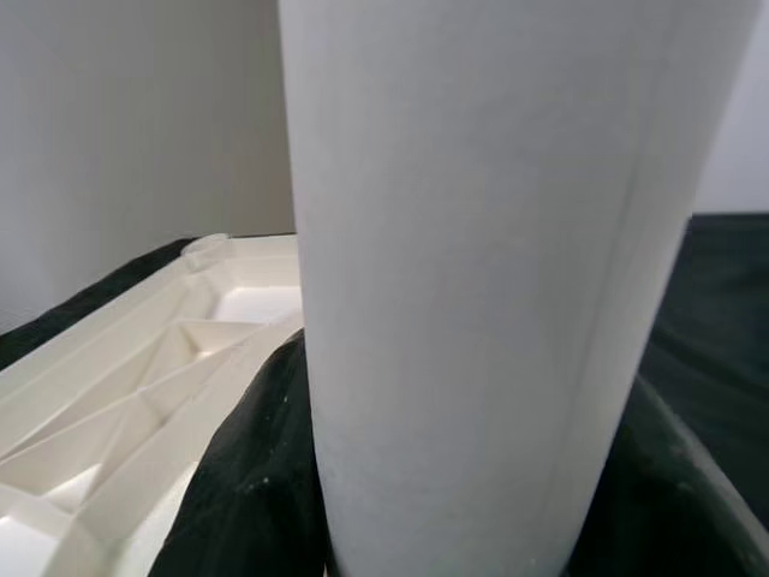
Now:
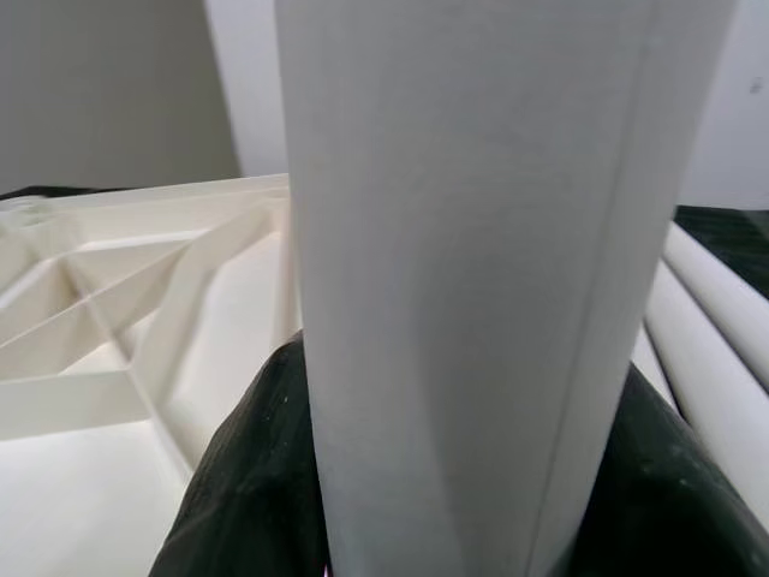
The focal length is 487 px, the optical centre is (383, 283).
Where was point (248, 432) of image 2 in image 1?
on the gripper
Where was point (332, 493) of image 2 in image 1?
moved
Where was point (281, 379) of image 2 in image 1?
on the gripper
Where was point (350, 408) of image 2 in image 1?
moved
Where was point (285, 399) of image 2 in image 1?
on the gripper
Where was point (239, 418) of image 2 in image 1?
on the gripper
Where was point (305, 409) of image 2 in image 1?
on the gripper
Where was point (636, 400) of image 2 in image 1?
on the gripper
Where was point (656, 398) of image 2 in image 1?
on the gripper
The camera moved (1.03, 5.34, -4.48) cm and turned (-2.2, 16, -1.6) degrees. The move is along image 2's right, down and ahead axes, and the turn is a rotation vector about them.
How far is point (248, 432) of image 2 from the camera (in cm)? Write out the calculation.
Same point in image 1: it moves with the camera, so can't triangulate
Depth by eye: about 6.0 cm
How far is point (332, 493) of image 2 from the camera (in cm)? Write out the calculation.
Same point in image 1: it moved, so can't triangulate
Depth by eye: about 5.9 cm
